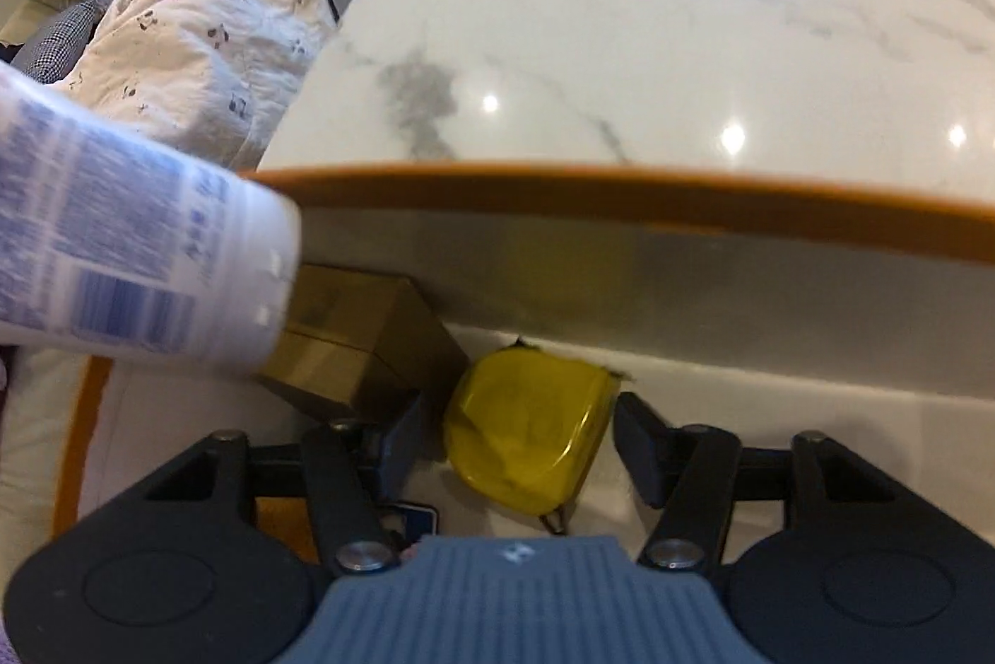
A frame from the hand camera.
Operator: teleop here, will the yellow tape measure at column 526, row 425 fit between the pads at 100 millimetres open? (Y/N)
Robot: Y.
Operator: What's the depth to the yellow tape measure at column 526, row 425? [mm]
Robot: Approximately 164 millimetres.
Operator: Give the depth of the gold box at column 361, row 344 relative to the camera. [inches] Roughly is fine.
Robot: The depth is 6 inches.
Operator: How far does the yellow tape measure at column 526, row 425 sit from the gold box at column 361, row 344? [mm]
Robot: Approximately 57 millimetres.
